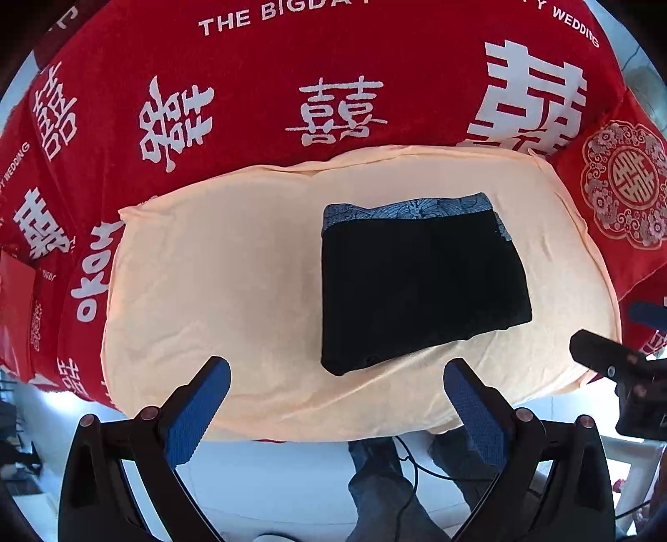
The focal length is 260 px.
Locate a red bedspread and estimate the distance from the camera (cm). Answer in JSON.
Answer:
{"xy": [250, 84], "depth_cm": 34.3}

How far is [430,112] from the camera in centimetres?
39.1

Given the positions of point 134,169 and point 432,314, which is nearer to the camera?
point 432,314

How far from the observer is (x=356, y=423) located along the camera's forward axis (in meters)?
0.351

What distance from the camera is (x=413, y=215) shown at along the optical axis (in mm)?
336

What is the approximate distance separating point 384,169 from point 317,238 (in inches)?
7.81

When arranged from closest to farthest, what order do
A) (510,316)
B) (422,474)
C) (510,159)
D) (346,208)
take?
(510,316), (346,208), (510,159), (422,474)

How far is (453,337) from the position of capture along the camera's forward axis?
11.07 inches

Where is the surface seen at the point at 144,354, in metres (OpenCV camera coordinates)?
(-0.358, 0.131, 0.373)

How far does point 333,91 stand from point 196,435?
503 millimetres

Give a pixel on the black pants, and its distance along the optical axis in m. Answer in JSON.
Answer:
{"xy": [421, 284], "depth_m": 0.301}

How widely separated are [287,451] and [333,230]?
800 millimetres

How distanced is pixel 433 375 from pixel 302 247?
0.295 meters

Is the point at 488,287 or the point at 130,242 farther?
the point at 130,242

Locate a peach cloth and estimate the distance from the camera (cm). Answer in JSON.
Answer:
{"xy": [217, 271], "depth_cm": 42.0}

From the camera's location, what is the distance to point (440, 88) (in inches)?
13.52

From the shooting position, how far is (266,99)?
37.1 cm

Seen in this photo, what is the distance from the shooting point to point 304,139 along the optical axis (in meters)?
0.439

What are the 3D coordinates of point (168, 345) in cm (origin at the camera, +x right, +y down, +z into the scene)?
(-29.4, 10.7, 37.6)

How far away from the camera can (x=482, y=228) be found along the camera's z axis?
1.013 feet
